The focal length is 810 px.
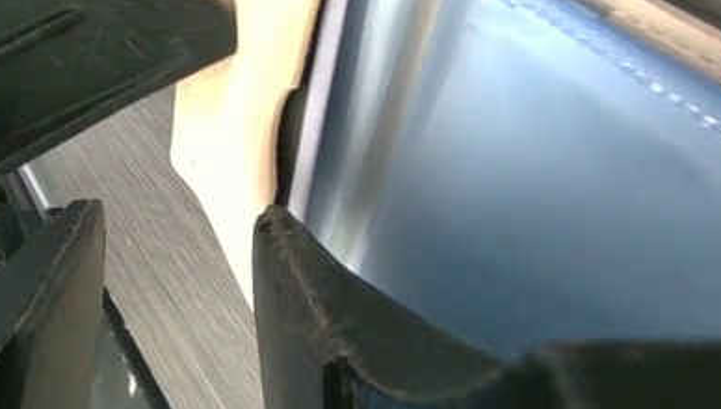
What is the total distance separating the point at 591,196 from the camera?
0.113m

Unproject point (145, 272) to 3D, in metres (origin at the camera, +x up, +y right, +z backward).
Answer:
(-0.022, -0.070, -0.257)

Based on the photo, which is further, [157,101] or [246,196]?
[157,101]

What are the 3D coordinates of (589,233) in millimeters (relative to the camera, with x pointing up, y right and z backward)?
(-3, 29, -114)

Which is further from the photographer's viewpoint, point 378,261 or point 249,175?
point 249,175

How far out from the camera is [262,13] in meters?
0.166

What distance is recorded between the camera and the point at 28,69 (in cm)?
16.4

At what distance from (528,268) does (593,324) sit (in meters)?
0.012

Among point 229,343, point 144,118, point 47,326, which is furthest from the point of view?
point 144,118

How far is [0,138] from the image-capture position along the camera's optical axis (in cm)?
16.7

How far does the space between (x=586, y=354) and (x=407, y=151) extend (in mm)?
105

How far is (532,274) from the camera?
12.3cm

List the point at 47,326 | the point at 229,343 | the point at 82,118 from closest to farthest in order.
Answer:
1. the point at 47,326
2. the point at 82,118
3. the point at 229,343

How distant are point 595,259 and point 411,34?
4.6 cm

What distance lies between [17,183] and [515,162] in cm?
29.9

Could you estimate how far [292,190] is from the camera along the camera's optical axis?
0.174m

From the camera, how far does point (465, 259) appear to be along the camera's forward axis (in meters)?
0.134

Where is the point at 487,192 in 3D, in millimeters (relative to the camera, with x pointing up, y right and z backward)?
(2, 18, -128)

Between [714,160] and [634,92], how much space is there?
0.012 m

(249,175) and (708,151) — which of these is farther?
(249,175)

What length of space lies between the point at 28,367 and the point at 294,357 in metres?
0.029

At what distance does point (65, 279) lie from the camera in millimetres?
100

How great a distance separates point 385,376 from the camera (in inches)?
2.90
